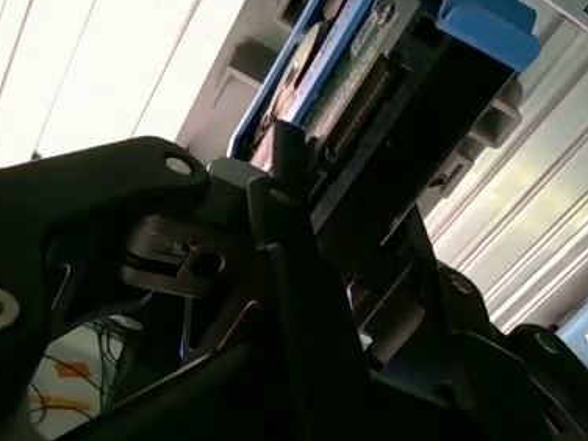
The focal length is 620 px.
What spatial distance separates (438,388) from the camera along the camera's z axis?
4.05 inches

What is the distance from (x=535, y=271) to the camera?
53.9 cm

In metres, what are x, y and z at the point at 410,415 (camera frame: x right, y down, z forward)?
(0.016, 0.027, 0.085)

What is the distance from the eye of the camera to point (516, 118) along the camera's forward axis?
42.0 centimetres

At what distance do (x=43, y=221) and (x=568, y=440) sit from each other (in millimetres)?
92

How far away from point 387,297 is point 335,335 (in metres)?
0.048

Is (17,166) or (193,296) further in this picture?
(193,296)

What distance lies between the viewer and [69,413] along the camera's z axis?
1.629m

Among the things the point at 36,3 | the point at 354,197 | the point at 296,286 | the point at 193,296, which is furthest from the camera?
the point at 36,3

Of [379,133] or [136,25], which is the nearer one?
[379,133]

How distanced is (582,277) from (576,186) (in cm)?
9.4

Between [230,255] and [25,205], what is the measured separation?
0.124ft

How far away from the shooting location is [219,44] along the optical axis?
0.445 meters

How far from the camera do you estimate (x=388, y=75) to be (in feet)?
0.414

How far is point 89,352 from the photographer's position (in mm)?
1523

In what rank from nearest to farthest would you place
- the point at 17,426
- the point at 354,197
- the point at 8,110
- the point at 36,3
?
1. the point at 17,426
2. the point at 354,197
3. the point at 36,3
4. the point at 8,110

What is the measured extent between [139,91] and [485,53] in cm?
38.5

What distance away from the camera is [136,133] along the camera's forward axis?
485 mm

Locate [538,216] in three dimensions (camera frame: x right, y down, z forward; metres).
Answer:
(0.201, -0.003, 0.510)

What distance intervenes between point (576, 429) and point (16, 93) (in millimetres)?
468

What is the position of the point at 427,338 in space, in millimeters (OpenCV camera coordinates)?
(25, 22, 114)

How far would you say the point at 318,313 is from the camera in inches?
3.48

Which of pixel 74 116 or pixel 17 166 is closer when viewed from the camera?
pixel 17 166
